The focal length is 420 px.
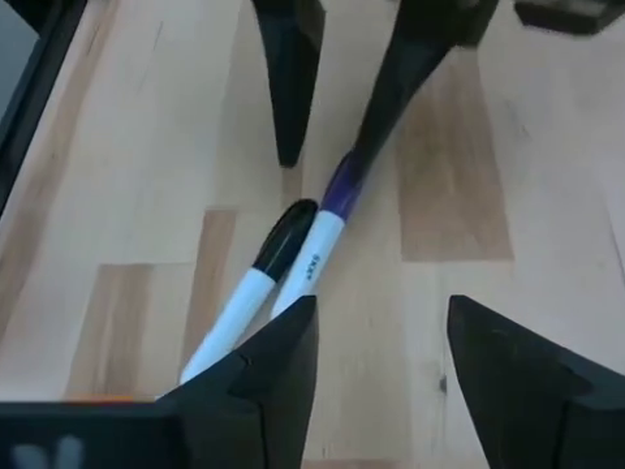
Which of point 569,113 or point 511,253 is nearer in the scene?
point 511,253

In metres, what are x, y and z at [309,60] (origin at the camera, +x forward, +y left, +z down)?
(0.169, 0.001, -0.069)

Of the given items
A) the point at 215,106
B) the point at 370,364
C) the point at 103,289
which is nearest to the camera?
the point at 370,364

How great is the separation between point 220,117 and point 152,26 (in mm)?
88

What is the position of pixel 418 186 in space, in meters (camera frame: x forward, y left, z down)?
(0.189, -0.048, -0.021)

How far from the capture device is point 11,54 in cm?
25.5

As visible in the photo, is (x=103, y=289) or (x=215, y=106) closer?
(x=103, y=289)

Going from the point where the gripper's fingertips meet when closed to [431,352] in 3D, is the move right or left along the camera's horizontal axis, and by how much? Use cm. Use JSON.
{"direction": "right", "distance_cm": 2.7}

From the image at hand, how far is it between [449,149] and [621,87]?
0.097 meters

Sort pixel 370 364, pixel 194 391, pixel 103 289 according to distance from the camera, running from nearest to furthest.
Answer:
pixel 194 391
pixel 370 364
pixel 103 289

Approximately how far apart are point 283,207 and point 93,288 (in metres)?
0.087

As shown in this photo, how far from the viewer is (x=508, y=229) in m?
0.175

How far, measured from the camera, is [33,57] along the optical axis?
9.93 inches

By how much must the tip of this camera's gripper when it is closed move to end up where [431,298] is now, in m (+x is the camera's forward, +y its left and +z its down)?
(0.058, -0.029, 0.007)

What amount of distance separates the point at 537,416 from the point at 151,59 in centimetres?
25.3

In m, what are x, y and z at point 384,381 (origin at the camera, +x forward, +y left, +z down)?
(0.155, -0.027, 0.054)

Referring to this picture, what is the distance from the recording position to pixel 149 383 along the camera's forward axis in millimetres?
164

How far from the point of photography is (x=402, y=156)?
0.197 m

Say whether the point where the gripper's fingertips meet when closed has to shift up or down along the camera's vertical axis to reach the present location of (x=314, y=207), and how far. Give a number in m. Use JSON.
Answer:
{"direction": "up", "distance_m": 0.030}

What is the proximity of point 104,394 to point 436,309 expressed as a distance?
131 millimetres

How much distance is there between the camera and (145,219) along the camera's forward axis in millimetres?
197

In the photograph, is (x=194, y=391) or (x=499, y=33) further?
(x=499, y=33)

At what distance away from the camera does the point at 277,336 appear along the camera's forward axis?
0.081 meters

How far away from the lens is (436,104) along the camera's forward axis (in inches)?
8.19

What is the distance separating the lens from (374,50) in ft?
0.751

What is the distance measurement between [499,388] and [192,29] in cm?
25.3

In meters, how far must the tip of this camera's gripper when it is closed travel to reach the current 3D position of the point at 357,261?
0.069
